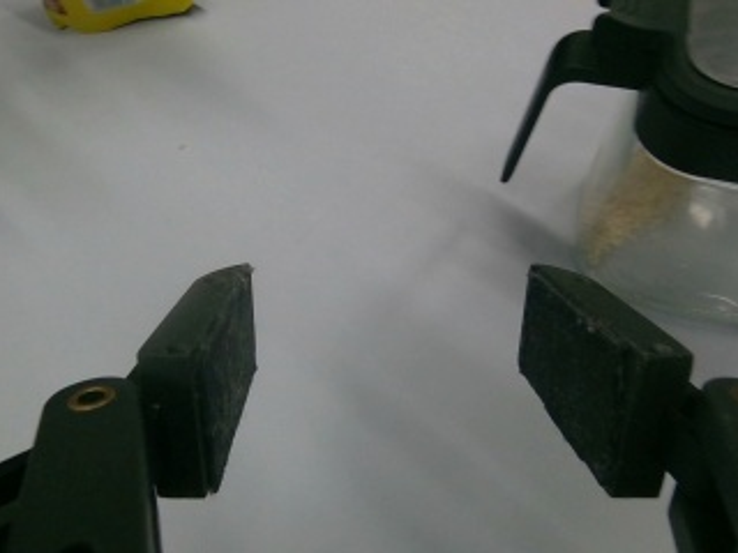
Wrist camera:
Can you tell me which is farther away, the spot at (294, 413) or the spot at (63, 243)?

the spot at (63, 243)

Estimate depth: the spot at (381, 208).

214 millimeters

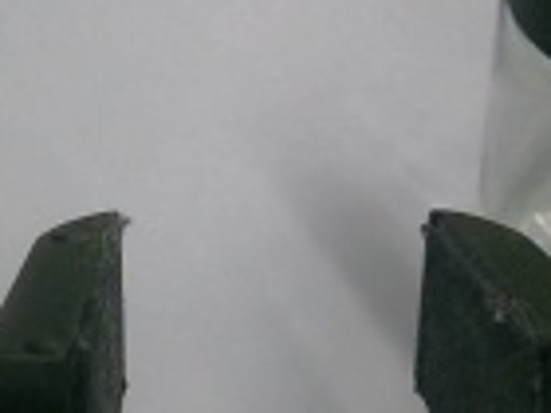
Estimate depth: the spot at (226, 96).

194 millimeters

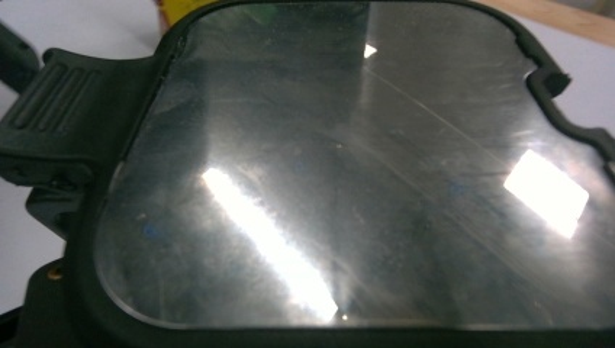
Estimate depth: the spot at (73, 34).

313 millimeters

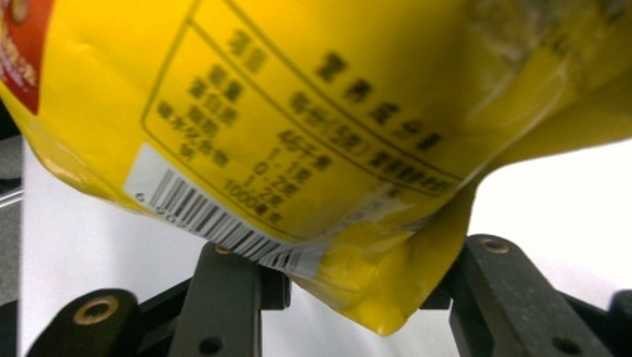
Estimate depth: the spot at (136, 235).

159 millimeters

